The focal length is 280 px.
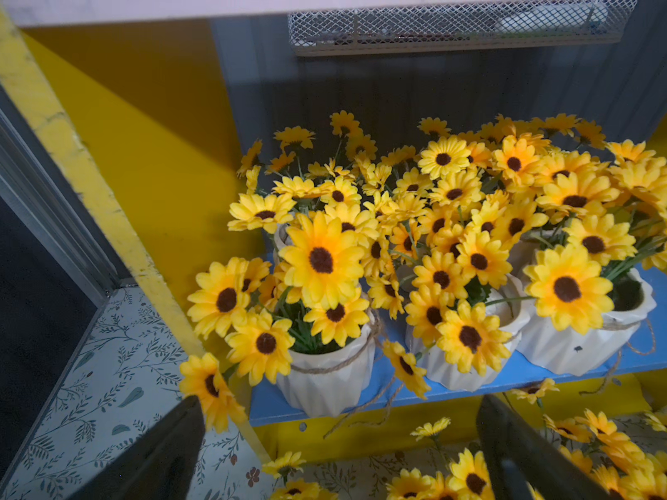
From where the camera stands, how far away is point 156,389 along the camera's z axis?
405 mm

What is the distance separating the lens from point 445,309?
0.169m

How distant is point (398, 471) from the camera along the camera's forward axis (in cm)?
32.3

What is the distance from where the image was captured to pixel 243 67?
39.8 cm

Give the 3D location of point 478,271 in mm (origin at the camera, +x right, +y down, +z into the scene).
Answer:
(91, 13, 175)

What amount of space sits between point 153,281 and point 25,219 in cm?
50.6

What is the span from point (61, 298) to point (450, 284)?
63.1 cm

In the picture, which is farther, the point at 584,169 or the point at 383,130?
the point at 383,130

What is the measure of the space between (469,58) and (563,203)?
0.366 m

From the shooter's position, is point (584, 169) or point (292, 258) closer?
point (292, 258)

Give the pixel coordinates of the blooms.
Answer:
[322,259]

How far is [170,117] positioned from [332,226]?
4.22 inches

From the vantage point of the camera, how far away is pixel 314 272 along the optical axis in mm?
115

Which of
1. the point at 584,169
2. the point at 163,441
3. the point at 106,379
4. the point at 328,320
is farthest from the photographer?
the point at 106,379

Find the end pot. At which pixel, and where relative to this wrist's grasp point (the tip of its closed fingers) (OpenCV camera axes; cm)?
(327,380), offset (-0.6, 3.6, 10.3)

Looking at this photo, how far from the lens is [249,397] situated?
0.242 meters

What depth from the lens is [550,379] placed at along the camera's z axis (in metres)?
0.249

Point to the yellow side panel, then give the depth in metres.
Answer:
[134, 173], 0.118 metres

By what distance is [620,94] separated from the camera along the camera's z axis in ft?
1.635

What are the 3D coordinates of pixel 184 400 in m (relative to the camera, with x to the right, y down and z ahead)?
(-0.047, 0.045, 0.090)
